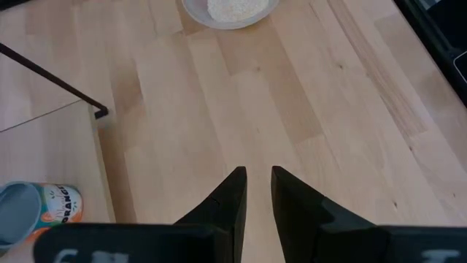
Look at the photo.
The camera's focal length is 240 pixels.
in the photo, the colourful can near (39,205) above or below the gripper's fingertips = below
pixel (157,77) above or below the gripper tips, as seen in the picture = above
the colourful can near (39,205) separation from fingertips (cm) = 25
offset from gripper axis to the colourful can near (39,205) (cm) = left by 21, down by 9
